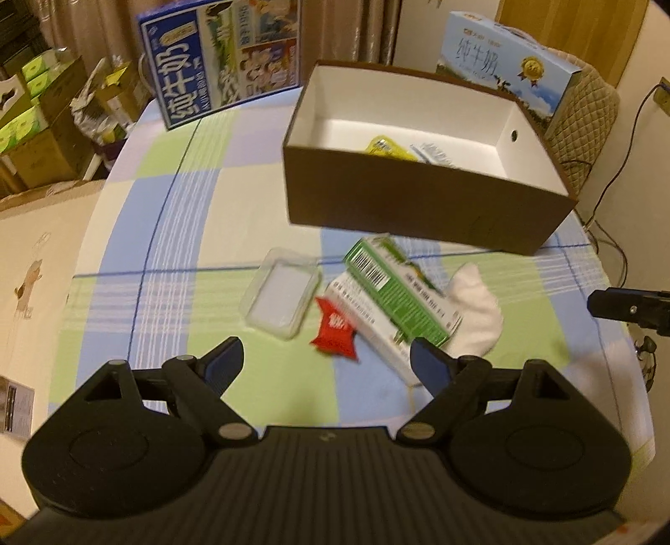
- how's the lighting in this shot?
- bright and fairly even
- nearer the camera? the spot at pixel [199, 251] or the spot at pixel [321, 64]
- The spot at pixel [199, 251]
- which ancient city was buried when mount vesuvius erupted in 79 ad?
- pompeii was buried by the eruption, along with nearby towns like herculaneum.
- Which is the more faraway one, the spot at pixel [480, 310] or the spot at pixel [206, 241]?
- The spot at pixel [206, 241]
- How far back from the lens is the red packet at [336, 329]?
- 284 mm
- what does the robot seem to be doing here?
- probably packing small items into a box
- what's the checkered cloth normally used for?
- it's normally used to cover and protect a table.
